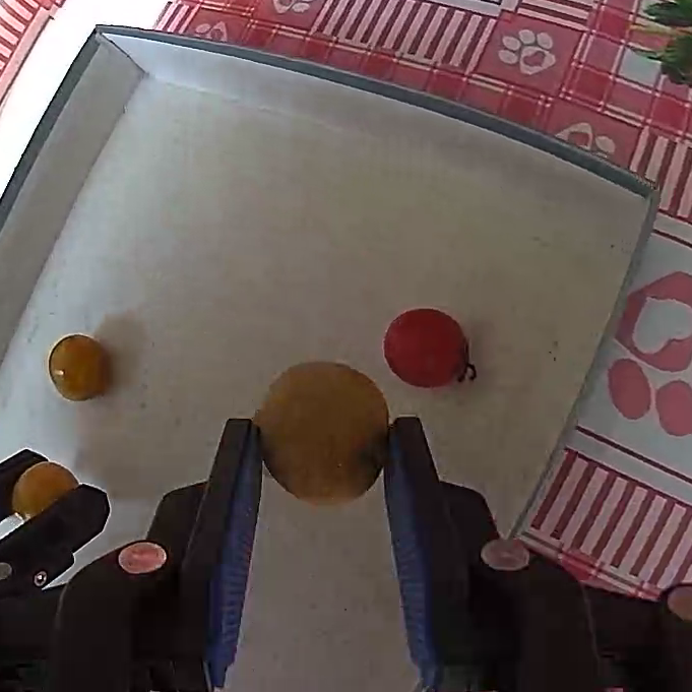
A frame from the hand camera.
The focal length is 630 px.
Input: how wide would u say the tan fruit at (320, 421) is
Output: Roughly 2.3 cm.
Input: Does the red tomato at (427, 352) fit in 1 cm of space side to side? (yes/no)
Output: No.
